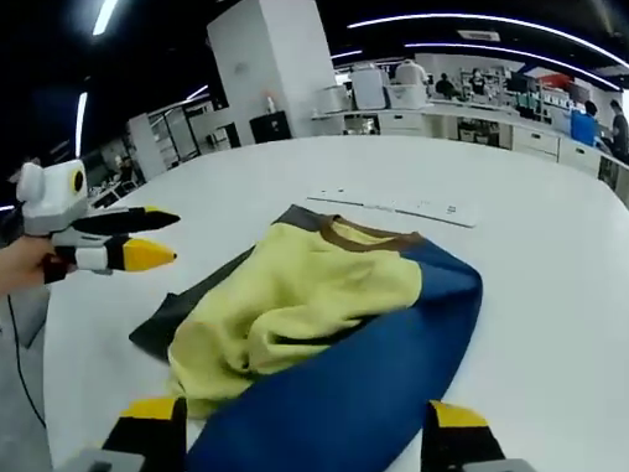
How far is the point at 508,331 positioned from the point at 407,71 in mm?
4499

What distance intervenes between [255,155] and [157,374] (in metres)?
1.005

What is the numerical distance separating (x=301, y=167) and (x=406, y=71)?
403.4 cm

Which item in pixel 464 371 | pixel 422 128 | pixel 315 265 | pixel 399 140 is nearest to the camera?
pixel 464 371

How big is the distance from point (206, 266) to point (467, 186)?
1.548 ft

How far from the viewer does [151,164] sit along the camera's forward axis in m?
5.176

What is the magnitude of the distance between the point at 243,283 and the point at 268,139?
8.771 ft

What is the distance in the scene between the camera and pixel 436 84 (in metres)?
4.475

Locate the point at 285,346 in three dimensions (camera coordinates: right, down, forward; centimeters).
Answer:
(-1.8, 6.8, 15.0)

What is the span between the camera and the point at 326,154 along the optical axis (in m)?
0.787

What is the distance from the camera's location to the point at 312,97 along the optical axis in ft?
8.882

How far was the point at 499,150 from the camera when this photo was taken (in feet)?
2.155

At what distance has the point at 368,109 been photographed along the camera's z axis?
86.65 inches

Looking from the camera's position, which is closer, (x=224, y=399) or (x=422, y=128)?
(x=224, y=399)

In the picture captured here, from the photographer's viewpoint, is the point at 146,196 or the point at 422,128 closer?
the point at 146,196

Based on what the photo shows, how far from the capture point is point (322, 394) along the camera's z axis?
125 mm

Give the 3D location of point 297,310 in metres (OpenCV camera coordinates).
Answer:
(-0.011, 0.051, 0.174)

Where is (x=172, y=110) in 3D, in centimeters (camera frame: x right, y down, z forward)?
(-335.6, -325.7, 524.7)

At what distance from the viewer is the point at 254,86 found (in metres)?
2.573

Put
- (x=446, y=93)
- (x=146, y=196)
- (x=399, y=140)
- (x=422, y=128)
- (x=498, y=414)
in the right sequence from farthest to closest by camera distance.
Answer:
(x=446, y=93)
(x=422, y=128)
(x=146, y=196)
(x=399, y=140)
(x=498, y=414)

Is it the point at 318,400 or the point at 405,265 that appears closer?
the point at 318,400

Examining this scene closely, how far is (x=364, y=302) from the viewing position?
19.4cm

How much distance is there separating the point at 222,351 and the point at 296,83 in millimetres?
2950
